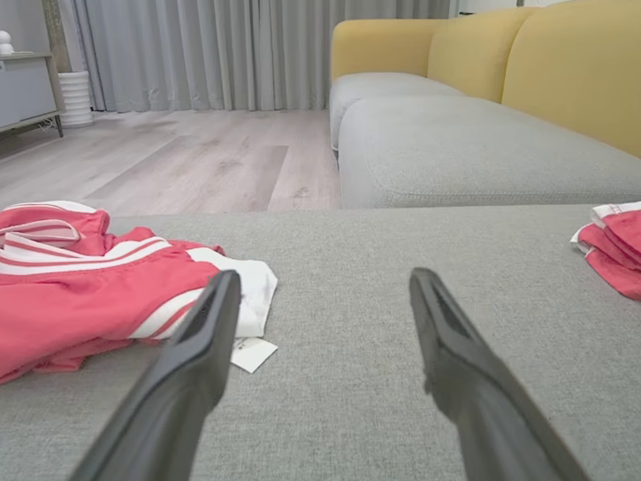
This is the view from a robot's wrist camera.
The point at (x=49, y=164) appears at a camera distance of 2130 mm.
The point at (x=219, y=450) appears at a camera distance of 208 mm.
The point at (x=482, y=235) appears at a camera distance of 407 mm.
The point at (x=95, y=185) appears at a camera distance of 1816 mm.
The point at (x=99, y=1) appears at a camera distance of 3337 mm.
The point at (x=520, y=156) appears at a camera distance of 793 mm.
